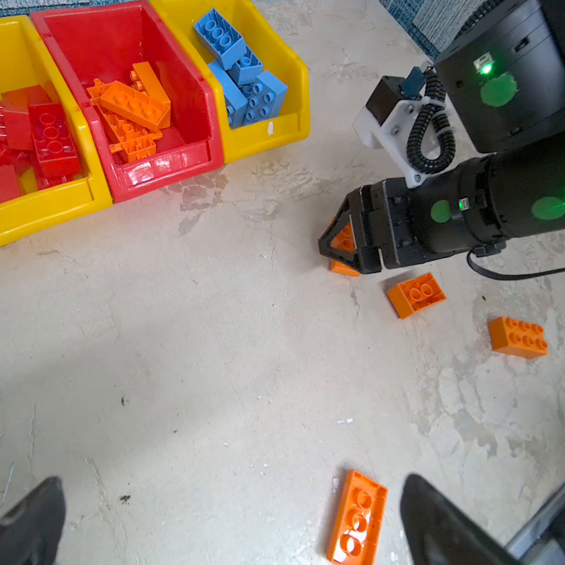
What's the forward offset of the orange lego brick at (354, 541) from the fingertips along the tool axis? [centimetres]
About 9.0cm
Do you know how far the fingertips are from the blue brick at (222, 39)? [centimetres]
About 43.3cm
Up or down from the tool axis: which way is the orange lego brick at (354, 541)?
Down
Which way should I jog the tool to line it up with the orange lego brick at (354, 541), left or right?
Right
